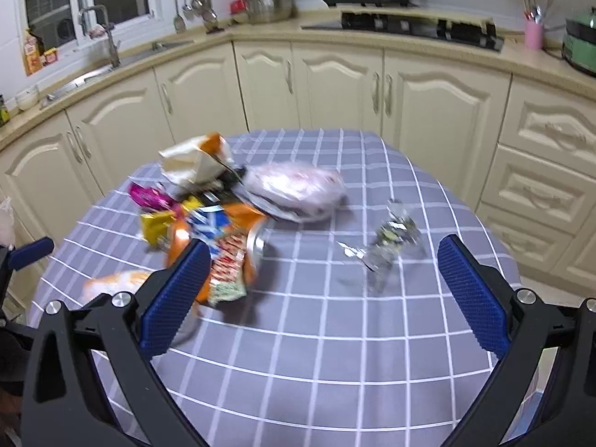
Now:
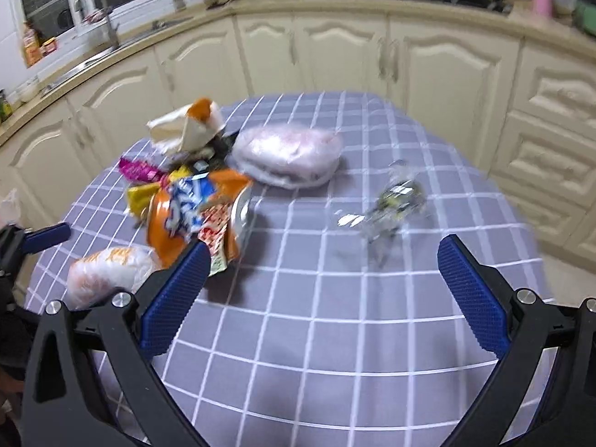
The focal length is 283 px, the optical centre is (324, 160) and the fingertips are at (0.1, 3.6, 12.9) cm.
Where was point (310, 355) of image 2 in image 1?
[319, 368]
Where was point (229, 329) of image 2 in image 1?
[245, 347]
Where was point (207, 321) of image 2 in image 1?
[224, 340]
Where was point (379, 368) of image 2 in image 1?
[380, 378]
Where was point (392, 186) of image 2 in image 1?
[389, 222]
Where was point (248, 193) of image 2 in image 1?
[260, 226]
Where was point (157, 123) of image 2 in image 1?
[170, 153]
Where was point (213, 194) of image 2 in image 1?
[228, 226]
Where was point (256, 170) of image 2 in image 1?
[265, 204]
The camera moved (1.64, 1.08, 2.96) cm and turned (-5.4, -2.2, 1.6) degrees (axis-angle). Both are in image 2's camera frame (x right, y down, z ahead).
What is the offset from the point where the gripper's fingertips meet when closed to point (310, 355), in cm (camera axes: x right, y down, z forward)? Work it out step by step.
In image 1: (319, 368)
Lens distortion: too large to triangulate
Depth by eye ~ 15.1 cm
Right of the camera ~ -0.9 cm
Down from the camera ~ 12.7 cm
From the fingertips = (right, down, depth) - fingertips = (-0.9, 12.7, 15.1) - (0.1, 3.6, 12.9) = (-1.0, 9.1, 2.2) cm
Would closing now pinch that exact spot? no
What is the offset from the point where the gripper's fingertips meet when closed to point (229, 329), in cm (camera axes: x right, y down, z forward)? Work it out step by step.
In image 1: (245, 347)
Lens distortion: large, but it mostly cancels out here
Without the rotation = (245, 347) rotated by (5.4, 2.2, -1.6) degrees = (265, 311)
Shift in x = 265 - 229 = 36 px
Pixels from centre = 265 - 324 = -59 px
Depth = (focal length * move right - pixels from centre * move ahead) / shift = (283 * 1.64 - (-59) * 2.96) / 36 = (464.12 - (-174.64)) / 36 = 638.76 / 36 = 17.7 cm
Right of the camera ~ -7.3 cm
Down from the camera ~ 12.8 cm
From the fingertips = (right, down, depth) - fingertips = (-7.3, 12.8, 17.7) - (0.1, 3.6, 12.9) = (-7.4, 9.2, 4.8) cm
Would closing now pinch that exact spot? no
